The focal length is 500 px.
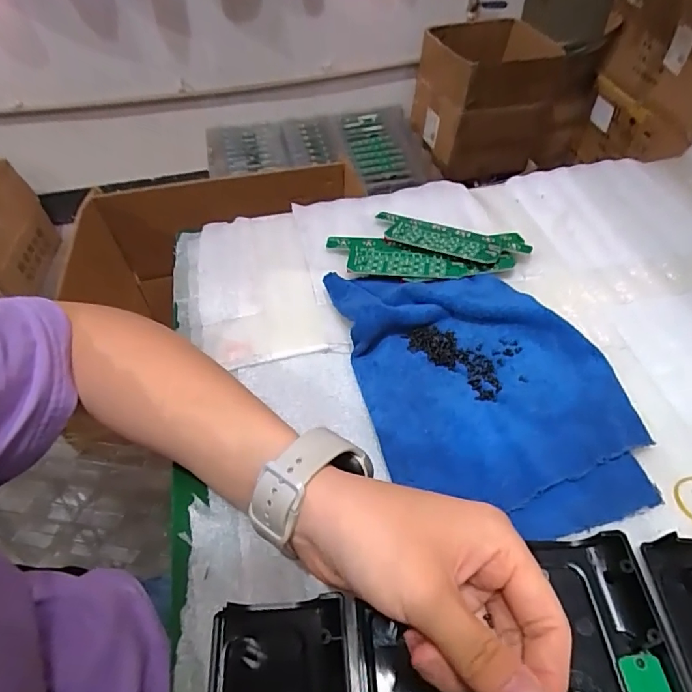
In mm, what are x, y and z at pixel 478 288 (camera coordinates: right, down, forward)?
(101, -44, 378)

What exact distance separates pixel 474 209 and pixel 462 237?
2.02 inches

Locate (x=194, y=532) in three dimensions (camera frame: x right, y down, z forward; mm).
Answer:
(-89, 109, 290)

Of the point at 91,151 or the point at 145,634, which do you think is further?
the point at 91,151

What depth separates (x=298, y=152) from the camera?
1.55 meters

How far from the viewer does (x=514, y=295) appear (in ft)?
1.21

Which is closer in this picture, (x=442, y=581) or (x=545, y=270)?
(x=442, y=581)

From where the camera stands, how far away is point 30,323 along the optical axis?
11.57 inches

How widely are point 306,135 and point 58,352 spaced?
1.47m

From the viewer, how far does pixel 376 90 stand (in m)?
1.60

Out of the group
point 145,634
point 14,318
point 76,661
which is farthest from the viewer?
point 145,634

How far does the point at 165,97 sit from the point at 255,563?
1558 millimetres

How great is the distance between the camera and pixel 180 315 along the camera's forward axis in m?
0.40

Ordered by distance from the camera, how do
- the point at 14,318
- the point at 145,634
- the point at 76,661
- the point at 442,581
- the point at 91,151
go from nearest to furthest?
the point at 442,581, the point at 14,318, the point at 76,661, the point at 145,634, the point at 91,151

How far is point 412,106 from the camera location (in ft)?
5.33

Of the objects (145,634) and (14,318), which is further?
(145,634)

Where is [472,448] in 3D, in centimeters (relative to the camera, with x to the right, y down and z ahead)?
(7.9, 6.4, 30.7)

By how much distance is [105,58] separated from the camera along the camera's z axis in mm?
1339

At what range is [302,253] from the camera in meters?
0.42

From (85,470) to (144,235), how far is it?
0.53 meters

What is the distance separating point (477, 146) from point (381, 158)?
0.30m

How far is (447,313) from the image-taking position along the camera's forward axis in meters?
0.37

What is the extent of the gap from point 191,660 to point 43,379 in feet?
0.58
